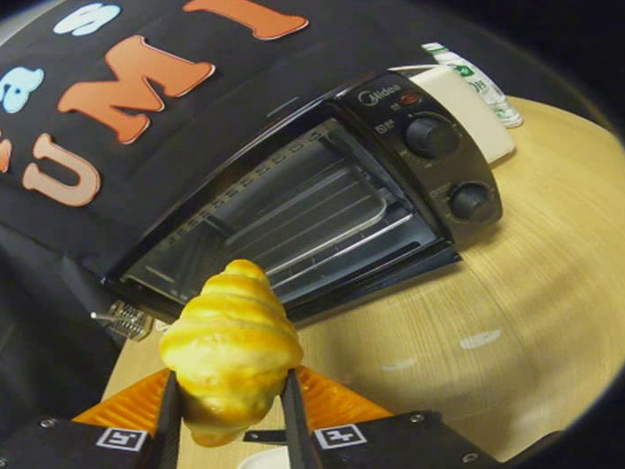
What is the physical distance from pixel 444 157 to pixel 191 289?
310mm

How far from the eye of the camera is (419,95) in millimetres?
146

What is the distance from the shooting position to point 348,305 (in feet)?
0.873

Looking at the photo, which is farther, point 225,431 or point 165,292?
point 165,292

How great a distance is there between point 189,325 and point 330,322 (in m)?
0.175

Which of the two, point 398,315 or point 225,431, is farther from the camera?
point 398,315

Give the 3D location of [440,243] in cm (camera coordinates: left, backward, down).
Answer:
(-10.4, -21.8, 0.5)

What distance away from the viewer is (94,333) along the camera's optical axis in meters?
0.927

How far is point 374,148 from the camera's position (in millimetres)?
178

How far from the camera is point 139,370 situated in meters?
0.497

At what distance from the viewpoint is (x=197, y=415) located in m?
0.092

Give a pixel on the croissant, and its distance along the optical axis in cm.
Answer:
(232, 349), 10.5 cm

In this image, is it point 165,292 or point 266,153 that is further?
point 165,292

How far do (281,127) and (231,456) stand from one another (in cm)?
34.2

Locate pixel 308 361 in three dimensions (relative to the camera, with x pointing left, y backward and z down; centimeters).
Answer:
(-0.2, -24.8, 13.3)

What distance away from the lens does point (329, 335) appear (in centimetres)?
25.5

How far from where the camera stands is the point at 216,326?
112 millimetres

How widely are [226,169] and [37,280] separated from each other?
1193 mm
